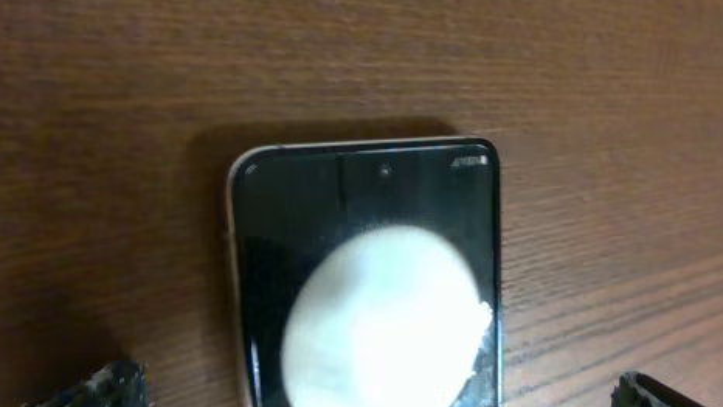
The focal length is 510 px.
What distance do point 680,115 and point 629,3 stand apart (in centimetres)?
5.1

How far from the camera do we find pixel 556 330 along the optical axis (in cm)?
16.3

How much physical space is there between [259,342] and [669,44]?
7.11 inches

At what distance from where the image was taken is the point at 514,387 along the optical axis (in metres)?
0.156

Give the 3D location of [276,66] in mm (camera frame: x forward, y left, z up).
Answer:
(113, 18, 30)

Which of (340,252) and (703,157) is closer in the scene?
(340,252)

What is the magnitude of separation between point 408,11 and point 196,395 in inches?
4.07

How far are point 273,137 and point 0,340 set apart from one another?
0.208 feet

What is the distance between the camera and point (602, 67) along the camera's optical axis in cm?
16.6

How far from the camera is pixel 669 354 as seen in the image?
0.199 meters

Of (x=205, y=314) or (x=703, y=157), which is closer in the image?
(x=205, y=314)

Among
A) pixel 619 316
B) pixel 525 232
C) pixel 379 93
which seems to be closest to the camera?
pixel 379 93

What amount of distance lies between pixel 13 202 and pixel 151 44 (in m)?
0.038

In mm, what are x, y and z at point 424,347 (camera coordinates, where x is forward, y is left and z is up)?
(128, -16, -37)

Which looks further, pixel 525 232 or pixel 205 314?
pixel 525 232

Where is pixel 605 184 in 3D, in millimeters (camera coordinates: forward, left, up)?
(171, -85, 7)

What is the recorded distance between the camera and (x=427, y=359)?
0.421 feet

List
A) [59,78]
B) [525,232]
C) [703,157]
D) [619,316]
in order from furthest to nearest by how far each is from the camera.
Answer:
1. [703,157]
2. [619,316]
3. [525,232]
4. [59,78]

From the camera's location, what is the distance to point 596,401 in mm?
177

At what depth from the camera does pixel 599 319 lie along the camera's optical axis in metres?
0.175

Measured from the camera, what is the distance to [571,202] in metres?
0.163

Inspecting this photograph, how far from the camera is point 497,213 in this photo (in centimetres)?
13.4

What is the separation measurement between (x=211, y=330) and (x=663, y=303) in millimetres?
175
